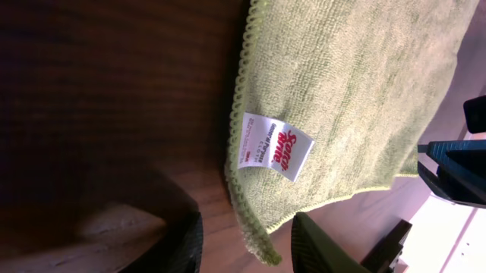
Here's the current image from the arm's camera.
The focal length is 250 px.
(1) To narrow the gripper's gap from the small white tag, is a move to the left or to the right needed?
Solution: Right
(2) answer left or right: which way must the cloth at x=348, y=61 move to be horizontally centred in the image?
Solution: Left
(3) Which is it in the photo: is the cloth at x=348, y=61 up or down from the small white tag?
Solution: Up
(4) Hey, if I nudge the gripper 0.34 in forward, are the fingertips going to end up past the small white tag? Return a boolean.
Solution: False
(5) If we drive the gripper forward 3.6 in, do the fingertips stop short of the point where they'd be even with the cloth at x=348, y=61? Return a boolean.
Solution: False
